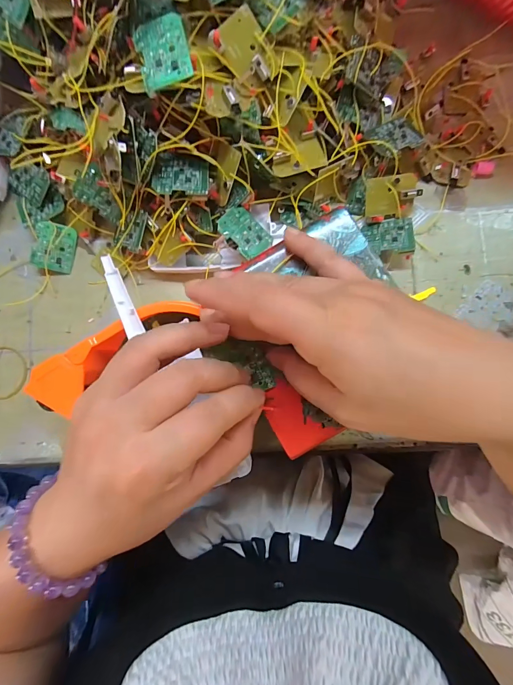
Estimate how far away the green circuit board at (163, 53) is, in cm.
21.0
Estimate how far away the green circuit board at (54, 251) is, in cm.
29.5
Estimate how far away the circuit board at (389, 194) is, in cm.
27.4
